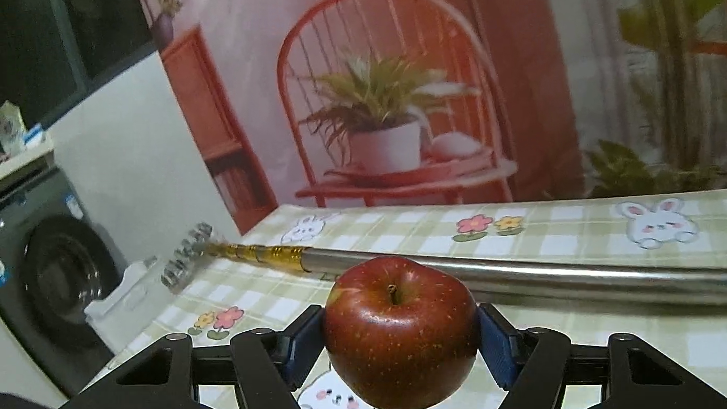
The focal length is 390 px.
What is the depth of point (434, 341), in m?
0.12
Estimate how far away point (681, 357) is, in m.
0.20
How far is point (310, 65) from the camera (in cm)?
66.0
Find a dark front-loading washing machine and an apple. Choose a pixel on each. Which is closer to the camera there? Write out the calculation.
Dark front-loading washing machine: at (73, 279), depth: about 111.8 cm
Apple: at (399, 324), depth: about 12.1 cm
Comparison: 12.1 < 111.8
Closer to the camera: apple
